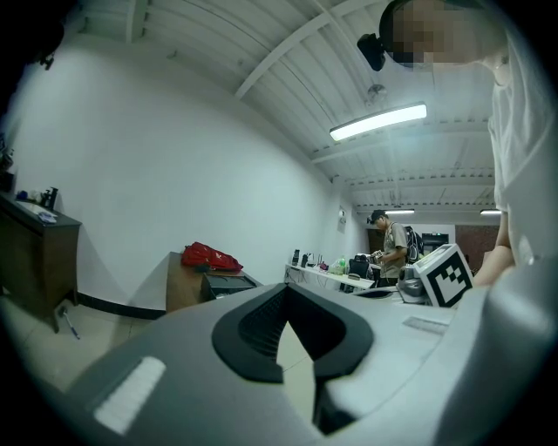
The spot at (174, 152) is it farther from camera than the spot at (318, 211)? Answer yes or no. -> No
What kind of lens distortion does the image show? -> Wide-angle fisheye distortion with dark corners
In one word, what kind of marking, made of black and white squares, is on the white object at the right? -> Fiducial
How much distance separates the camera from the point located at (225, 280)? A rough figure will do. -> The camera sees the point located at (225, 280) at a depth of 2 feet.
Could you check if the spot at (275, 125) is closer to the camera than 11 feet? Answer yes or no. -> Yes
Along the viewing direction, how far away is the spot at (338, 251)? A rough figure will do. -> In this image, the depth of the spot at (338, 251) is roughly 10 feet.
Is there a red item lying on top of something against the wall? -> Yes, a red item is lying there.
